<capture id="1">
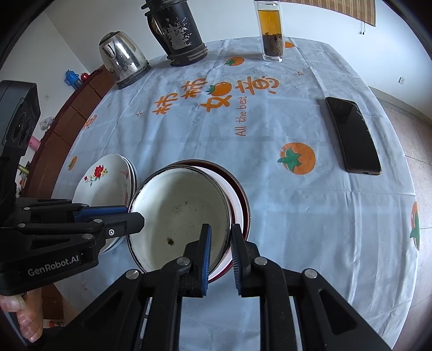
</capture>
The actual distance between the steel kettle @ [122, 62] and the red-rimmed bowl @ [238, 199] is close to 65.9 cm.
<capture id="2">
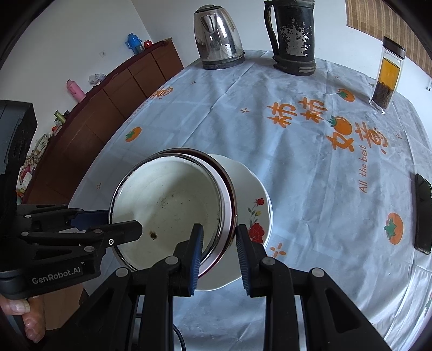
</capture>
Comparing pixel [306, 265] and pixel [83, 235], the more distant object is pixel [306, 265].
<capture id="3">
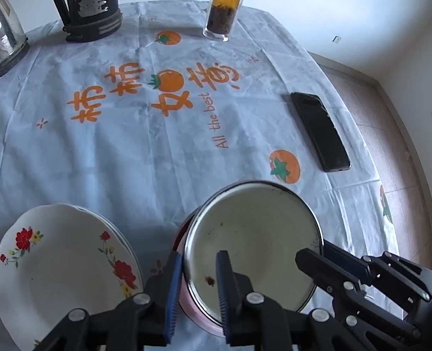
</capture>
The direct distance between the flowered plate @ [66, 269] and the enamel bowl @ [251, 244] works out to 19.0 cm.
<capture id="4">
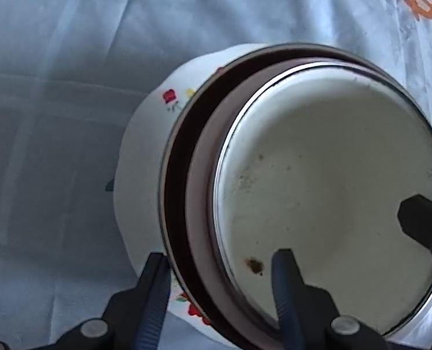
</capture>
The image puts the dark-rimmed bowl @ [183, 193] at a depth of 10.9 cm.
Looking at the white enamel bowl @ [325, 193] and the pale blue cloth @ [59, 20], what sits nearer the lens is the white enamel bowl.
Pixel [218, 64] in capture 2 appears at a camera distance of 45.2 cm.
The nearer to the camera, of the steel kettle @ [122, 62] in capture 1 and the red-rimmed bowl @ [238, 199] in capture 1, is the red-rimmed bowl.
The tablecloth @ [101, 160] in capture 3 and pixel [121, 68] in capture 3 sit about 18.4 cm from each other.
